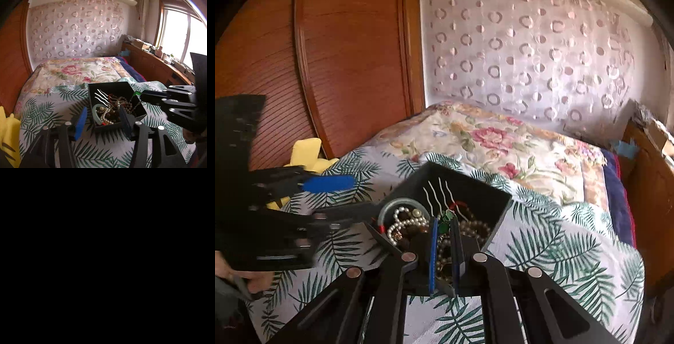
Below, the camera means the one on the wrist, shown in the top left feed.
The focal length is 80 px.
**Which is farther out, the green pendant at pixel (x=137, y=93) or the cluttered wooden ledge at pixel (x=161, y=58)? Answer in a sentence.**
The cluttered wooden ledge is further away.

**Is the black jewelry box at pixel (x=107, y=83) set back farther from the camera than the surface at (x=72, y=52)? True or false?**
False.

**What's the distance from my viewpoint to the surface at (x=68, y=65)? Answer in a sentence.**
It's roughly 1.012 meters from the lens.

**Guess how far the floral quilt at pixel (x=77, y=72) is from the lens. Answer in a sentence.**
It's 0.884 meters away.

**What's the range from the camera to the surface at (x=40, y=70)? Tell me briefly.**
Close to 0.766 meters.

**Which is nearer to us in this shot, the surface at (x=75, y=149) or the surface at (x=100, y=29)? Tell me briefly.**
Going with the surface at (x=75, y=149).

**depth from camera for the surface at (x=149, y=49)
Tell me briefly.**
About 1.398 meters from the camera.

